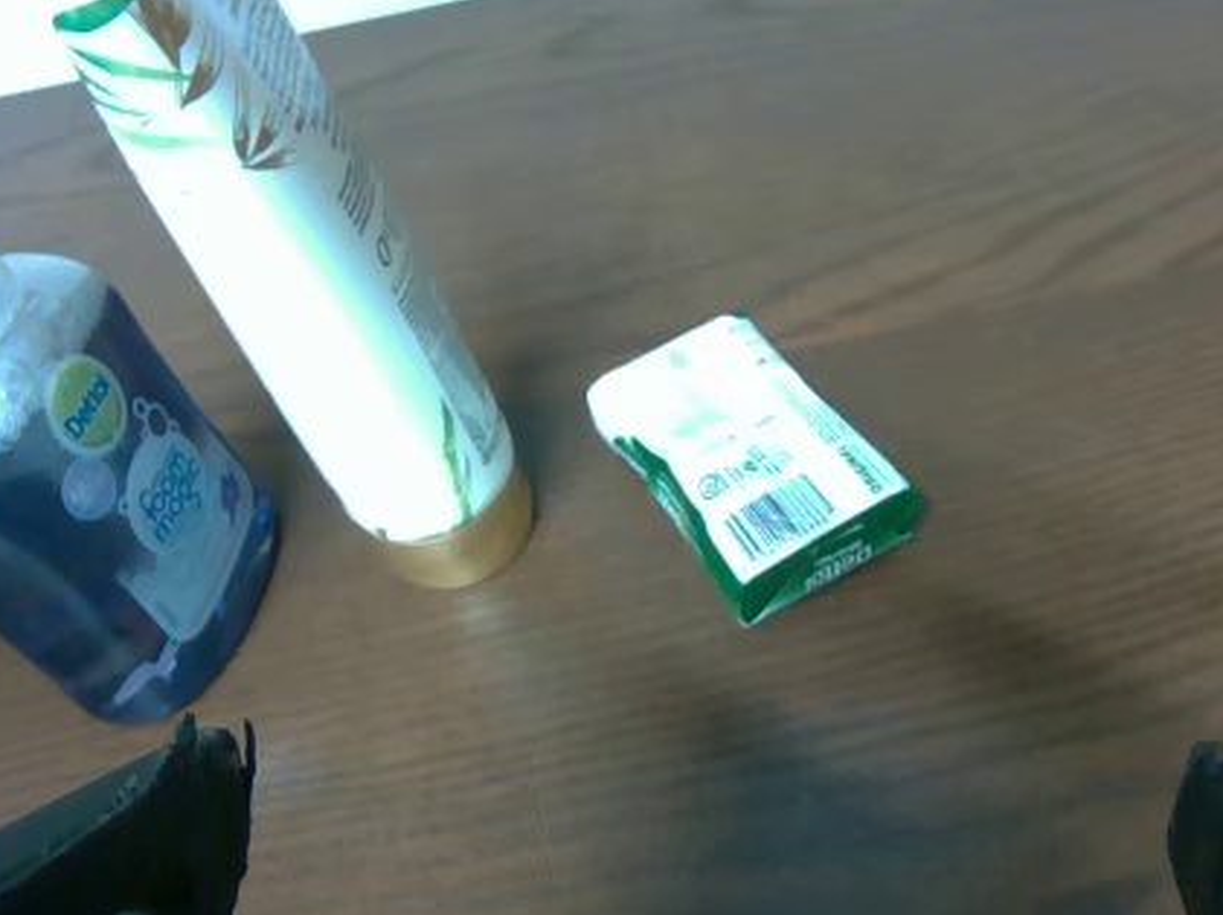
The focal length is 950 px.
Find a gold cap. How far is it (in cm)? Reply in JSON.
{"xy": [445, 562], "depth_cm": 25.8}
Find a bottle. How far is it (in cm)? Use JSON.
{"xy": [13, 457], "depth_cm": 19.8}
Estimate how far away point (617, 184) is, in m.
0.40
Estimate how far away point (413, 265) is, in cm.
21.5
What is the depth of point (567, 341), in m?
0.33
